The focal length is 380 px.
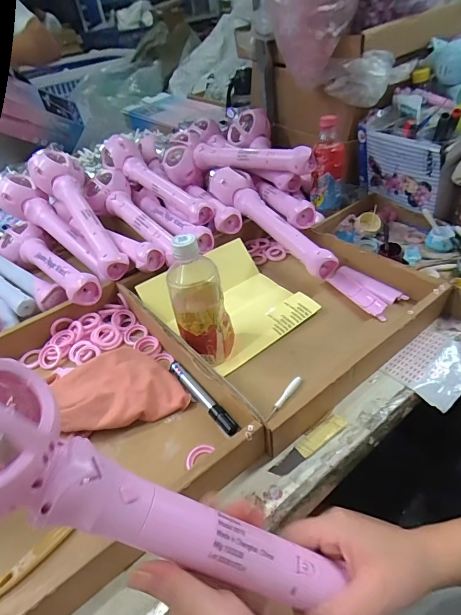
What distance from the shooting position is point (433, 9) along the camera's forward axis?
72.4 cm

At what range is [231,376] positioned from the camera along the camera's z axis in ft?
1.658

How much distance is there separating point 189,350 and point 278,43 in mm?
585

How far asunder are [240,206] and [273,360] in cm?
35.1

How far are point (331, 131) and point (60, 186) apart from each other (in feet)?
1.689

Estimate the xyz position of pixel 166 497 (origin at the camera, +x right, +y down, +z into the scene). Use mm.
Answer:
(-42, 123, 245)

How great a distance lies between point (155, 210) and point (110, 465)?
618 millimetres

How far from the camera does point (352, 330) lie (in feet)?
1.816

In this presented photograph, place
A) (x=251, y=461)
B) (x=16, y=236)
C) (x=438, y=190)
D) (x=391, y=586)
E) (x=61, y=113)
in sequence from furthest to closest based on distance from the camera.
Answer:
(x=61, y=113)
(x=16, y=236)
(x=438, y=190)
(x=251, y=461)
(x=391, y=586)

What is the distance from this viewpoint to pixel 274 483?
0.400m

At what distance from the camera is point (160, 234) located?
66.1 centimetres

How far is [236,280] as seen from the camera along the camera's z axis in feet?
2.212

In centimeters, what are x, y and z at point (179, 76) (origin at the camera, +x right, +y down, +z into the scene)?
(-23.7, -108.3, 176.8)

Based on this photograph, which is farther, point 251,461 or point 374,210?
point 374,210

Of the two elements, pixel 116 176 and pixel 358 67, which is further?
pixel 116 176

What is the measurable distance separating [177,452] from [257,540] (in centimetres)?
19.8

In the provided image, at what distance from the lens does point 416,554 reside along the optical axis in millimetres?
273

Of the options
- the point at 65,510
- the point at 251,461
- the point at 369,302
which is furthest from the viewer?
the point at 369,302

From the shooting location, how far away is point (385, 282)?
23.89 inches

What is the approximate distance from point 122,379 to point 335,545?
0.307 m

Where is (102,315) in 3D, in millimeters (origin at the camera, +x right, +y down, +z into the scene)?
(-207, 13, 611)

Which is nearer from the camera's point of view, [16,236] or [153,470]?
[153,470]

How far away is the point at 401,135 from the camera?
0.656m
